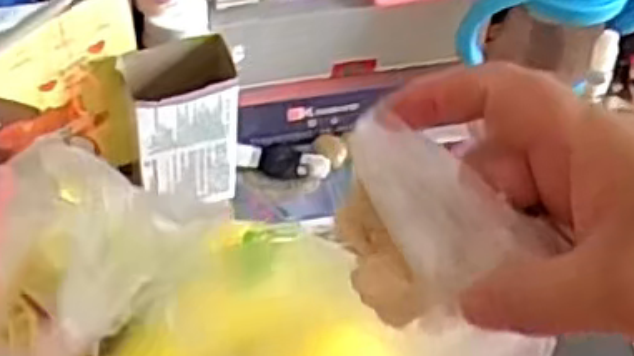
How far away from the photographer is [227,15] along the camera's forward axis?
0.59 m

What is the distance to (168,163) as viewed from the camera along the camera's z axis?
0.59m

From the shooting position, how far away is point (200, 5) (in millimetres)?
576

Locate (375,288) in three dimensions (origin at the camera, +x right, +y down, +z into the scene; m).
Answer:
(0.020, 0.038, 0.333)

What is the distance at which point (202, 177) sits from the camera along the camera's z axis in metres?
0.61

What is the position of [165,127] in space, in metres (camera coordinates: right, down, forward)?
(-0.088, -0.030, 0.554)

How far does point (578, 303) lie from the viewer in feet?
0.89

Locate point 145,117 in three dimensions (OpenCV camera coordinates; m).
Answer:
(-0.098, -0.035, 0.544)

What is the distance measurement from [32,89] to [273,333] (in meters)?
0.20

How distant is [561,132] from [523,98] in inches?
0.60

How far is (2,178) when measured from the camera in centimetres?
35.1

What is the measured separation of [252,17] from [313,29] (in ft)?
0.17

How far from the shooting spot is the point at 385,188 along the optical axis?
0.32 m

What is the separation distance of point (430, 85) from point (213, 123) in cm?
27.1

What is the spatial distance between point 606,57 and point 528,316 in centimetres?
42.4

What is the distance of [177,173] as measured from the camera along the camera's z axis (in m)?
0.60

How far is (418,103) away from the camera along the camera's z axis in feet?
1.03
